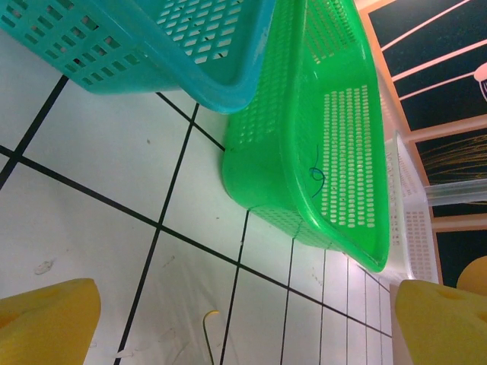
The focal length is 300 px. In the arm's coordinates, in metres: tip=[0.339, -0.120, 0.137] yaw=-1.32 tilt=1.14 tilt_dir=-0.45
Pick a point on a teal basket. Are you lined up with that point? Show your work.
Teal basket: at (202, 47)
Where the gripper would land if it went straight down: (59, 285)
Gap right in the picture ≈ 0.025 m
Gap up in the picture ≈ 0.139 m
Picture right, in the arm's axes = (cos(yaw), sin(yaw)) = (cos(-1.32), sin(-1.32)) = (0.248, -0.969)
Picture up, in the arm's axes = (-sin(yaw), cos(yaw)) = (0.969, 0.248)
Move = gap right × picture right + gap up × picture up = 0.025 × (0.248, -0.969) + 0.139 × (0.969, 0.248) = (0.141, 0.010) m
New position = tip + move = (0.339, -0.120) + (0.141, 0.010) = (0.480, -0.110) m
Length of the move = √(0.141² + 0.010²) = 0.141 m
Lined up (within 0.02 m)? 0.141 ≥ 0.02, so no
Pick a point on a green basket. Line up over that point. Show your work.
Green basket: at (305, 156)
Where the gripper would land if it went straight down: (59, 285)
Gap right in the picture ≈ 0.303 m
Gap up in the picture ≈ 0.175 m
Picture right, in the arm's axes = (cos(yaw), sin(yaw)) = (cos(-1.32), sin(-1.32)) = (0.248, -0.969)
Picture up, in the arm's axes = (-sin(yaw), cos(yaw)) = (0.969, 0.248)
Move = gap right × picture right + gap up × picture up = 0.303 × (0.248, -0.969) + 0.175 × (0.969, 0.248) = (0.245, -0.250) m
New position = tip + move = (0.339, -0.120) + (0.245, -0.250) = (0.584, -0.370) m
Length of the move = √(0.245² + (-0.250)²) = 0.350 m
Lined up before moving (within 0.02 m)? 0.350 ≥ 0.02, so no
